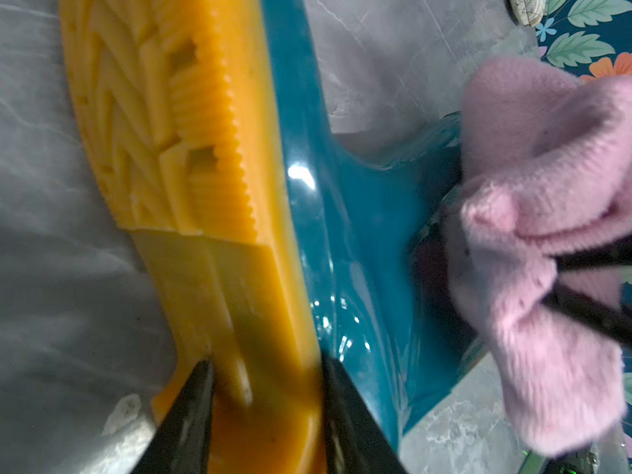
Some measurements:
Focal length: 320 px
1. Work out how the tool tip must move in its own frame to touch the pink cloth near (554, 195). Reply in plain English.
Move the gripper 10.6 centimeters right, 3.3 centimeters up and 4.5 centimeters forward.
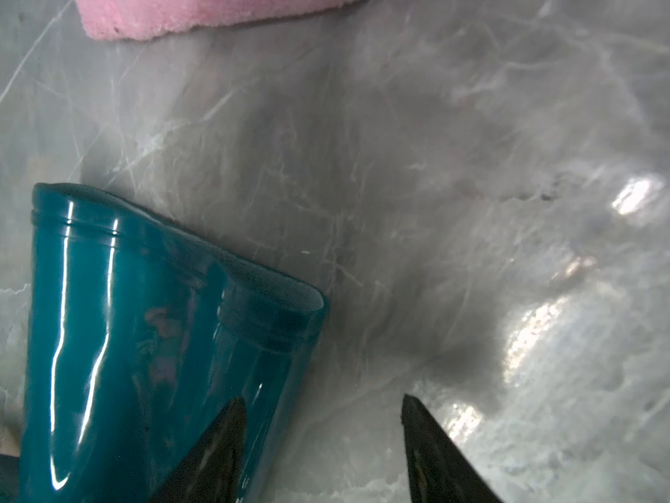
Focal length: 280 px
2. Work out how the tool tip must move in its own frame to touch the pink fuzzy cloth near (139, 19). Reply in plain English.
Move the gripper 8.7 centimeters left, 11.9 centimeters up and 9.7 centimeters forward.
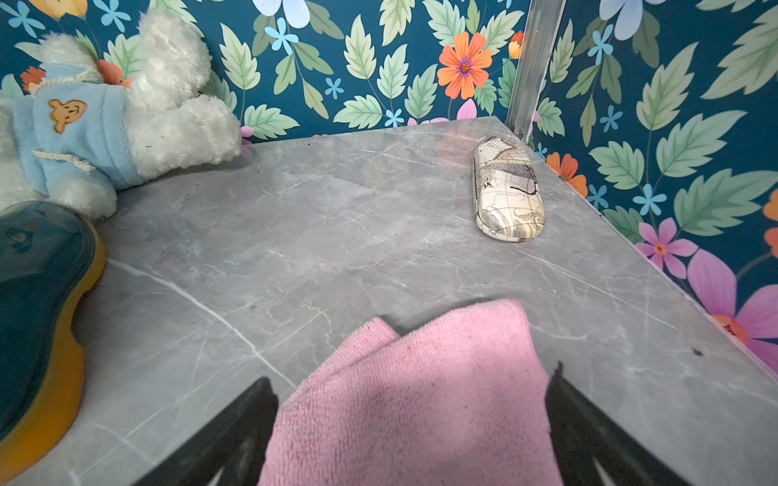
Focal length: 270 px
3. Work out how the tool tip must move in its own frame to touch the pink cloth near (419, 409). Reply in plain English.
Move the gripper 0.9 centimeters right, 4.4 centimeters down and 2.3 centimeters forward.
